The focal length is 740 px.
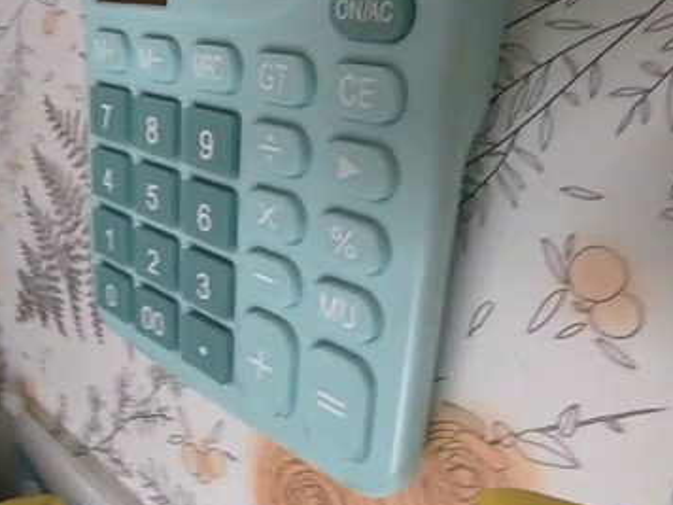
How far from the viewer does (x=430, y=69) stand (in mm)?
121

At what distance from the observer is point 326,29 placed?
0.134m

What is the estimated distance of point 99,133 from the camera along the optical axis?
0.193m

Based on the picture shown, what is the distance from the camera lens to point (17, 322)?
0.933 feet

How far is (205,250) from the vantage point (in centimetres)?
17.1

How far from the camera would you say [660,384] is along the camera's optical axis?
0.410 ft

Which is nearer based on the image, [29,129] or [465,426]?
[465,426]

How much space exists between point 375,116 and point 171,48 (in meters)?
0.061

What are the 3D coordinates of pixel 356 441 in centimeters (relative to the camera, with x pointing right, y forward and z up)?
(0.4, 14.7, -3.7)

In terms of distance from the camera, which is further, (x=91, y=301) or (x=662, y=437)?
(x=91, y=301)

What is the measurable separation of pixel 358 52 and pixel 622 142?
0.154ft

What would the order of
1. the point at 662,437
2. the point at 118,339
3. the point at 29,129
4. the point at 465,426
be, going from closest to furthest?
1. the point at 662,437
2. the point at 465,426
3. the point at 118,339
4. the point at 29,129

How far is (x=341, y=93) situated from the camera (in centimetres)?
13.3

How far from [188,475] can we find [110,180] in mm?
88

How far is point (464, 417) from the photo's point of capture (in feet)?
0.492

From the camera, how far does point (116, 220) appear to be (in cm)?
19.5

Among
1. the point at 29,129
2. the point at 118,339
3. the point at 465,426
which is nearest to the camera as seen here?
the point at 465,426

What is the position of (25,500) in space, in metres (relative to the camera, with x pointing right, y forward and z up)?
(-0.037, 0.084, -0.029)

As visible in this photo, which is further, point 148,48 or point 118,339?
point 118,339

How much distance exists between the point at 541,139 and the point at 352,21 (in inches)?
1.57

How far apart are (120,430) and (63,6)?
0.146 m

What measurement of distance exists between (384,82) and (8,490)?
0.803 feet

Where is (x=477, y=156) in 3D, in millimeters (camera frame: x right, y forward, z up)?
(27, 145, 19)
